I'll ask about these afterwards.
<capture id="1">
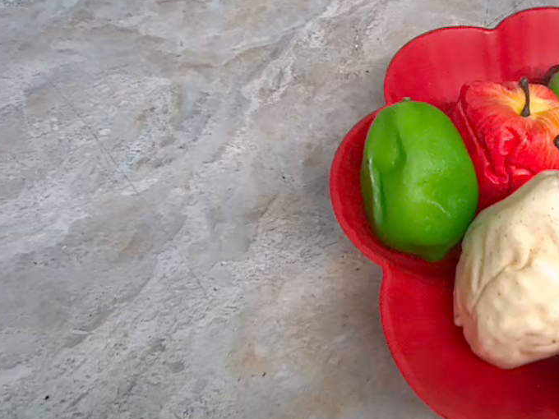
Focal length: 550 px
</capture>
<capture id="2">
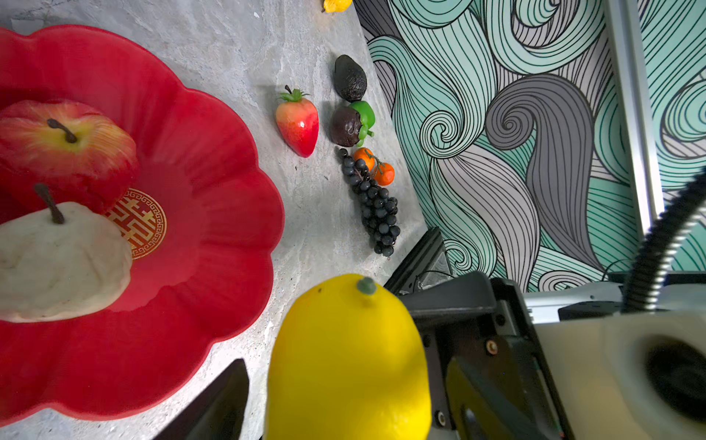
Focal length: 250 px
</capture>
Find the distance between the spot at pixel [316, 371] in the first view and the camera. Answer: Roughly 10.3in from the viewpoint.
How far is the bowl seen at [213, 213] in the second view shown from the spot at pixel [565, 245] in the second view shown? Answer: Close to 28.4in.
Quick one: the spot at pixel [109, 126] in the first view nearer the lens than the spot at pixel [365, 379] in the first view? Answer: No
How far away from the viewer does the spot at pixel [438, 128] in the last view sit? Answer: It's 25.0in away.
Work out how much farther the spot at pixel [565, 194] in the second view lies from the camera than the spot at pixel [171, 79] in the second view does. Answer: The spot at pixel [565, 194] in the second view sits 12.9in further back.
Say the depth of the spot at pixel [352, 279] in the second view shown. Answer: I'd estimate 3.6in.
